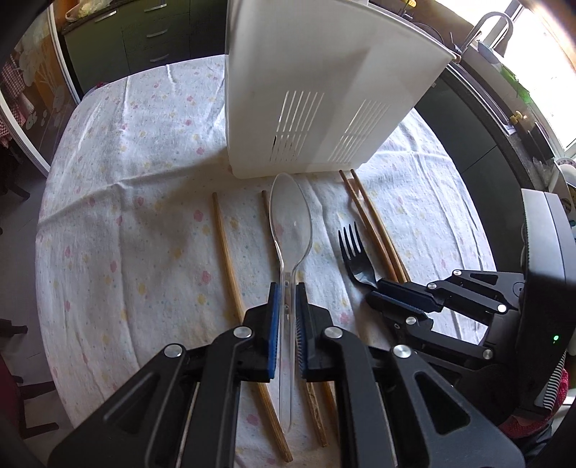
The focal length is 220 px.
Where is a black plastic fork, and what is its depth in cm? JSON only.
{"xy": [356, 262], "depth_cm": 18.2}
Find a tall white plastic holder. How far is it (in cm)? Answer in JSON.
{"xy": [323, 78], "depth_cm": 9.8}
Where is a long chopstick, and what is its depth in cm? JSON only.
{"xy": [262, 390], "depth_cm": 13.3}
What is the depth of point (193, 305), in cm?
14.6
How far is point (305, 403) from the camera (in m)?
0.136
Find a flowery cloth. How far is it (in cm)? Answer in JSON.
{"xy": [130, 277], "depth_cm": 14.1}
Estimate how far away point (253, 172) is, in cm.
18.2
